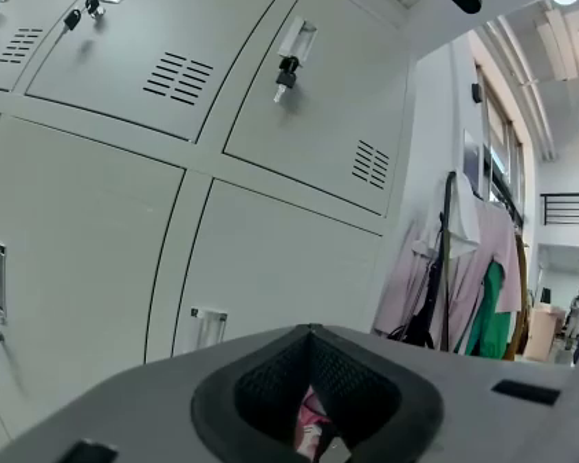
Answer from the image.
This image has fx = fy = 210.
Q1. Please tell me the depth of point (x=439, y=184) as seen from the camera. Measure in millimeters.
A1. approx. 804 mm

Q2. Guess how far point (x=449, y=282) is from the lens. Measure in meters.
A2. approx. 0.753 m

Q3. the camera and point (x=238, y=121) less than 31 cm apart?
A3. yes

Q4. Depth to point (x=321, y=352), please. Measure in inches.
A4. approx. 3.7 in

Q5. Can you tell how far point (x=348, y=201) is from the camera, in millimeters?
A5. approx. 288 mm

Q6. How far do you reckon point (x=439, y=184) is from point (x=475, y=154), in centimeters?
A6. approx. 102.7 cm

